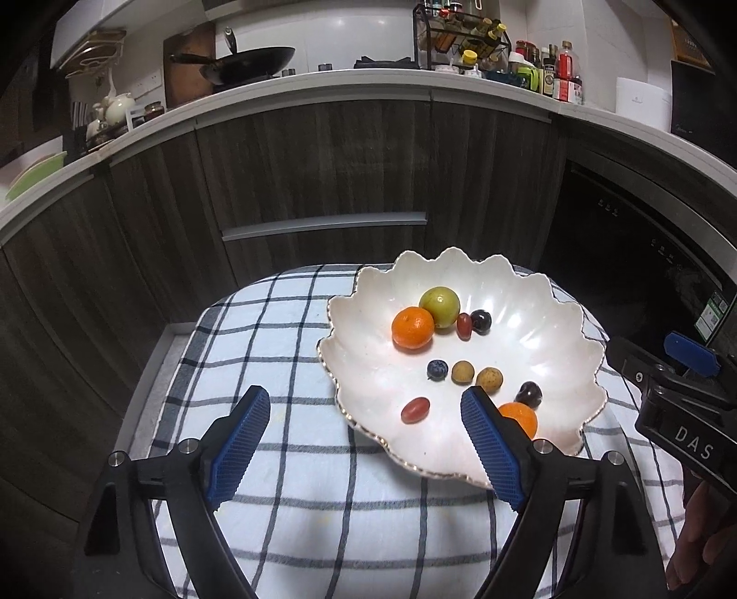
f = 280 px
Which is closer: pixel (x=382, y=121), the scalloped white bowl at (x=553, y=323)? scalloped white bowl at (x=553, y=323)
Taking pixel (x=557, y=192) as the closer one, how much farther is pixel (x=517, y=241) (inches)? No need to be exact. 6
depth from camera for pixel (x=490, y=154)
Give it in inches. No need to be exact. 24
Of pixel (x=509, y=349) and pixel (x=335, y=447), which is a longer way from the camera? pixel (x=509, y=349)
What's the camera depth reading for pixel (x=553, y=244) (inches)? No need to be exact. 27
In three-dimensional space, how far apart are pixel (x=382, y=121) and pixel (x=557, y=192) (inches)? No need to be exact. 21
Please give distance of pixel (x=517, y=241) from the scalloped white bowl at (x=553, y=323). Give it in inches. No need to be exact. 24
